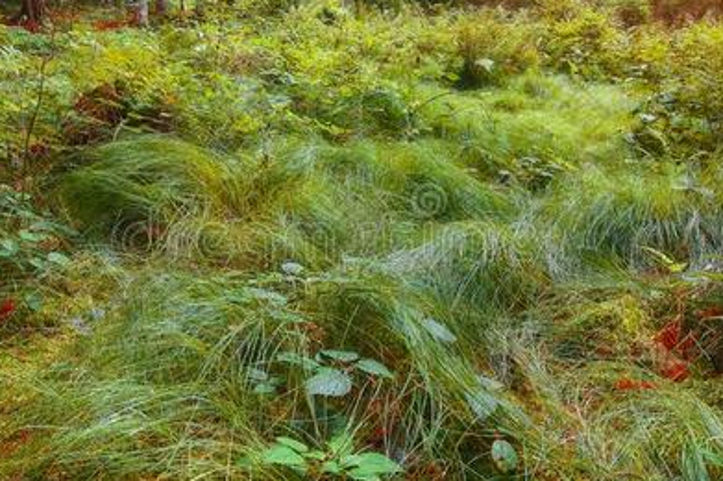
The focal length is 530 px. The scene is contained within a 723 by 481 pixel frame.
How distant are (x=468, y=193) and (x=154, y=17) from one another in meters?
12.0

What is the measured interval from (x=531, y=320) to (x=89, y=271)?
1786 mm

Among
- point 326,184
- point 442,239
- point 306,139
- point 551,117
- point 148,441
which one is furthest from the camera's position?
point 551,117

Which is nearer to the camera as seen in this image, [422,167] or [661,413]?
[661,413]

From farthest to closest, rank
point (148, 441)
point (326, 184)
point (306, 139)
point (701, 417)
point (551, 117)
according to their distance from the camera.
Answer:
point (551, 117)
point (306, 139)
point (326, 184)
point (701, 417)
point (148, 441)

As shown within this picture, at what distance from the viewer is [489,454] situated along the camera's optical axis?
141 cm

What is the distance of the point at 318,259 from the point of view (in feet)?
7.55

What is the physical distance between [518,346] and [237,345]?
0.99 metres

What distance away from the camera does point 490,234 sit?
2.40m

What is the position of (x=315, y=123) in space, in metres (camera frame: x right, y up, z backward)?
(-0.34, 0.86, -3.82)

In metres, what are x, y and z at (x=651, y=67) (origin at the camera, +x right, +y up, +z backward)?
(3.25, 1.95, -5.95)

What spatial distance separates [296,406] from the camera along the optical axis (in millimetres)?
1435

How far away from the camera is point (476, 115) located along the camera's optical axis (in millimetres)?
4475

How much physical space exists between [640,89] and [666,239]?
129 inches

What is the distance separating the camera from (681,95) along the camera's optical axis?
4.00 m

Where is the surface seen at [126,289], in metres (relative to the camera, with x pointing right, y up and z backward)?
(-0.89, -0.18, -2.00)

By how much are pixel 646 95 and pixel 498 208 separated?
310cm

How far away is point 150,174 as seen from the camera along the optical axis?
8.98 ft

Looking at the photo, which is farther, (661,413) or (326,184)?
(326,184)

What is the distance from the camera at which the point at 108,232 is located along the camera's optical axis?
8.24 feet

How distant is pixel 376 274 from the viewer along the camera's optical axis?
1.93 metres

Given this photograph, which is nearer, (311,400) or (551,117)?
(311,400)

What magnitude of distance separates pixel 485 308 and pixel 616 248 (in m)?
0.97
